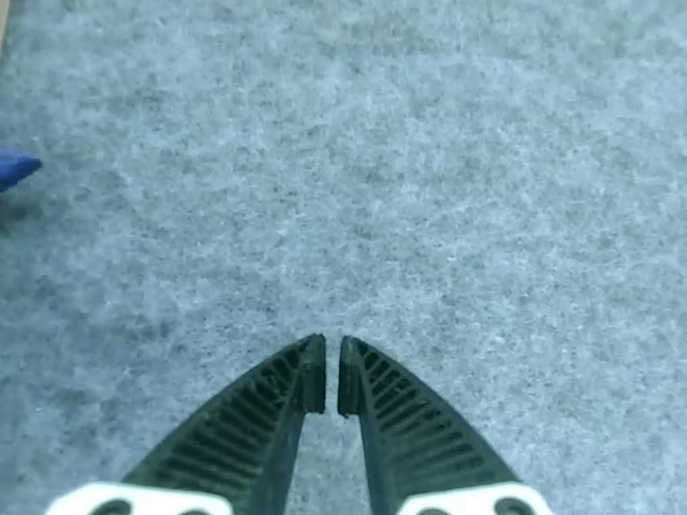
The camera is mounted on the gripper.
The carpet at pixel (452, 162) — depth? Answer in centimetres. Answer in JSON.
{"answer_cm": 14.9}
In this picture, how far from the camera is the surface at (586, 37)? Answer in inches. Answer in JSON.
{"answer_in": 6.4}
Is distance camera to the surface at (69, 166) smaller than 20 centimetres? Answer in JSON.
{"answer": true}
